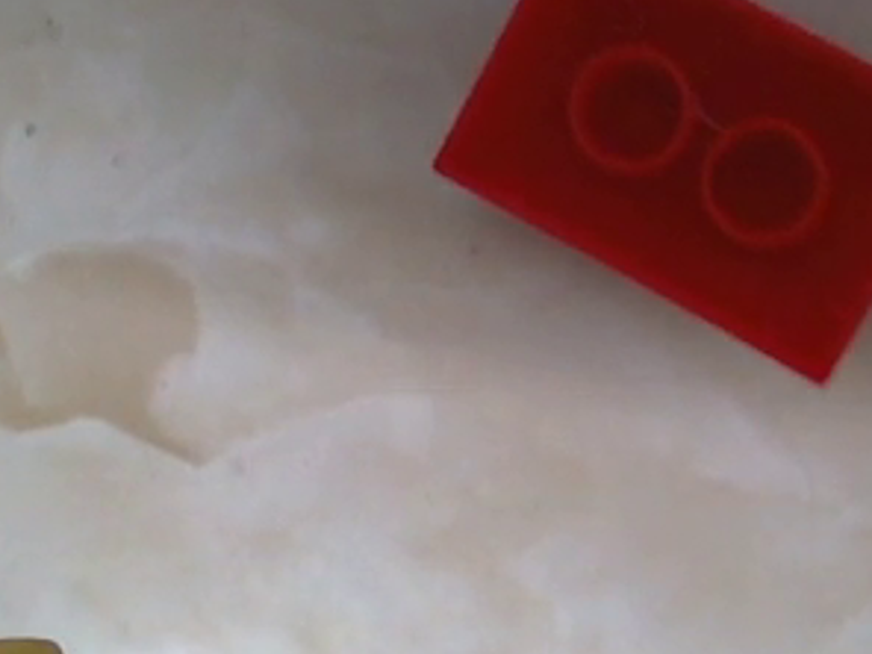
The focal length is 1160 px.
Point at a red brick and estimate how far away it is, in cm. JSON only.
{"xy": [705, 139], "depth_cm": 12.2}
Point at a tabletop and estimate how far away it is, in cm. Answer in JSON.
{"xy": [514, 514], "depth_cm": 15.0}
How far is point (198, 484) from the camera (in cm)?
15.5
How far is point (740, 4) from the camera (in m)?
0.119
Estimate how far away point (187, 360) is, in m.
0.154
